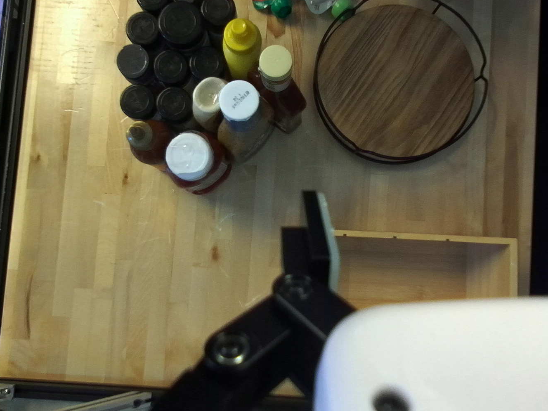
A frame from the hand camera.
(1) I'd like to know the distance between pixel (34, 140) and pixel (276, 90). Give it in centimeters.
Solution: approximately 39.8cm
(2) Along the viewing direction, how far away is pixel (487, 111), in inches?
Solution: approximately 25.5in
